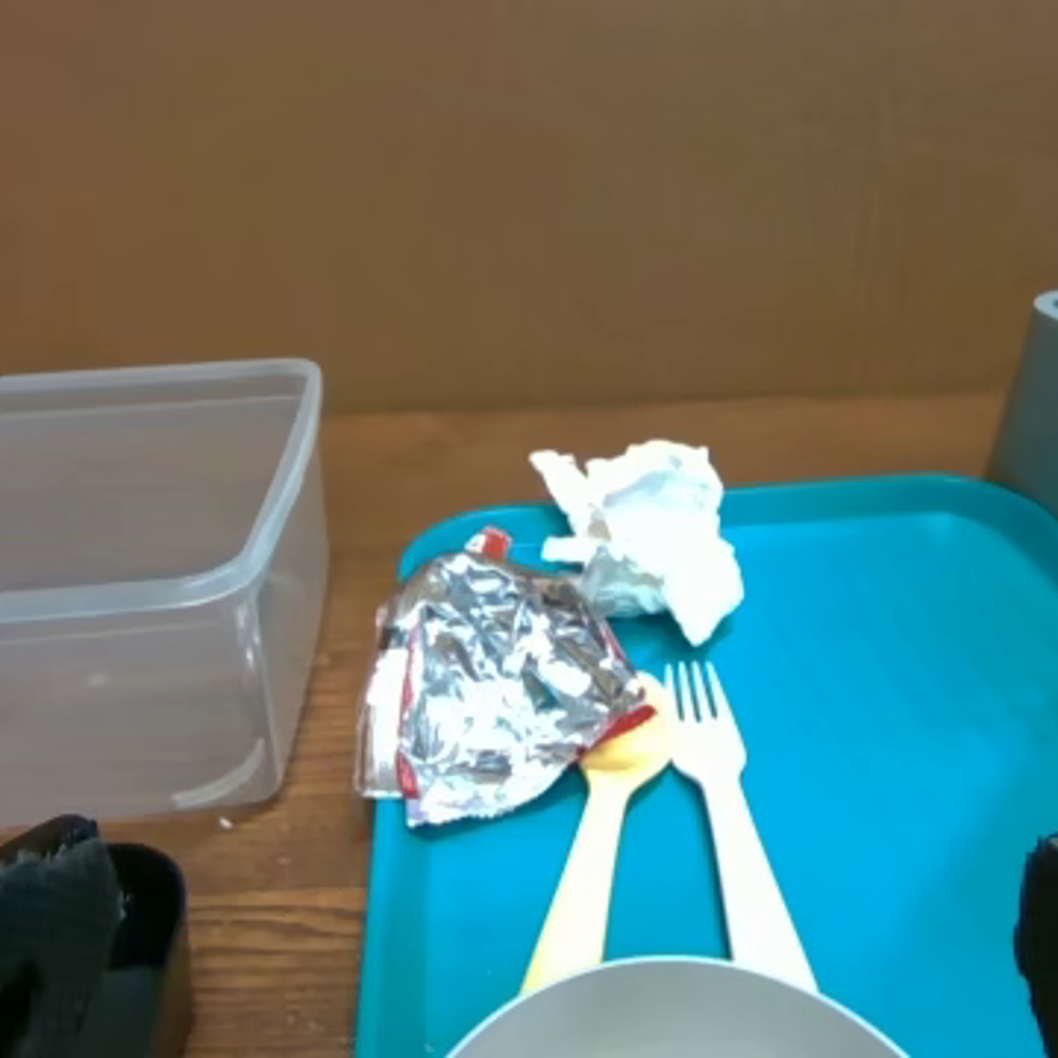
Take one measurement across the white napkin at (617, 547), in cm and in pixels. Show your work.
Actual span ~ 7.3 cm
Opposite edges: (548, 558), (719, 532)
Apparent span = sqrt((719 - 548)**2 + (558 - 532)**2) = 173 px
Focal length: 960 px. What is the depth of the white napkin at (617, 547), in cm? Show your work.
Depth = focal length * actual span / apparent span = 960 * 7.3 / 173 = 40.5 cm
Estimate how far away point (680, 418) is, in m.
0.595
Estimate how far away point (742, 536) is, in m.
0.462
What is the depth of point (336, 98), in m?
0.529
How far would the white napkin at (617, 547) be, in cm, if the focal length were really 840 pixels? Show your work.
Depth = focal length * actual span / apparent span = 840 * 7.3 / 173 = 35.4 cm
